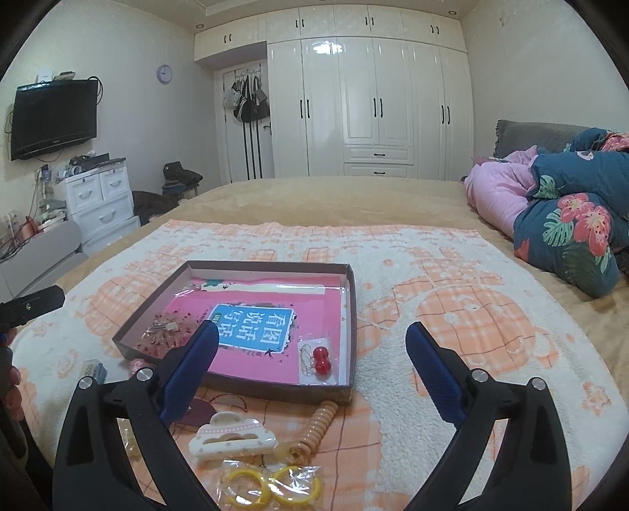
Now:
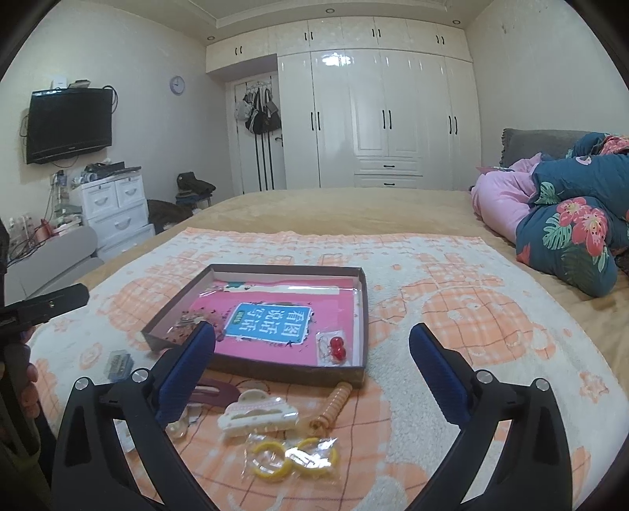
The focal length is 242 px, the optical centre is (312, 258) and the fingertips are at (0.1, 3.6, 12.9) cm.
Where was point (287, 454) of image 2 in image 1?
[264, 484]
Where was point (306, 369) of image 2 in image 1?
[286, 387]
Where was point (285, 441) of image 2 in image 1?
[263, 467]
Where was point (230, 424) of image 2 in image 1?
[202, 449]
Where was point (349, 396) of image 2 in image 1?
[334, 416]
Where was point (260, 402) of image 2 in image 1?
[234, 424]
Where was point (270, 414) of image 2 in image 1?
[245, 439]
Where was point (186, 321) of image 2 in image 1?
[158, 327]
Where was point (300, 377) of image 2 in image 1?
[280, 394]
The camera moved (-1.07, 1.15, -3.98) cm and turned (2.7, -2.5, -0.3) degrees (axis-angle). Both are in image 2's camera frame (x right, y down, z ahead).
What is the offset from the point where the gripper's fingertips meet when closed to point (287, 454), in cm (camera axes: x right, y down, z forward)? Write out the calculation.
Match in image 1: (264, 484)
Lens distortion: too large to triangulate
Depth ≈ 15.0 cm
Right of the camera ≈ -2.0 cm
Down from the camera ≈ 16.2 cm
From the fingertips = (right, down, depth) - fingertips = (-2.0, 16.2, 15.0) - (0.1, 3.6, 12.9) = (-2.1, 12.6, 2.1) cm
Would the fingertips close on that exact spot? no
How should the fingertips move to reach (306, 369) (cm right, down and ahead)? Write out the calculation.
Match in image 1: (286, 387)
Lens distortion: too large to triangulate
Depth ≈ 22.8 cm
Right of the camera ≈ -0.6 cm
Down from the camera ≈ 11.3 cm
From the fingertips = (right, down, depth) - fingertips = (-0.6, 11.3, 22.8) - (0.1, 3.6, 12.9) = (-0.7, 7.7, 9.9) cm
Would the fingertips close on that exact spot? no
